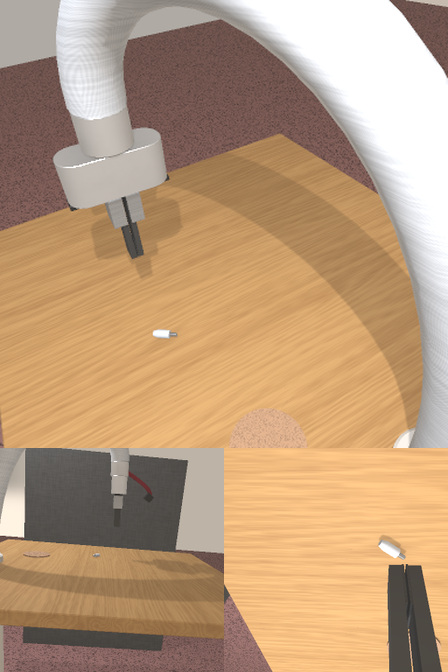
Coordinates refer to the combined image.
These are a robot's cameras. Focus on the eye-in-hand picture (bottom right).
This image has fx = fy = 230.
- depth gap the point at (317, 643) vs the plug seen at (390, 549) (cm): 16.7
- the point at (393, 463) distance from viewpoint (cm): 19.9
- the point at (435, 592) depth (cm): 29.1
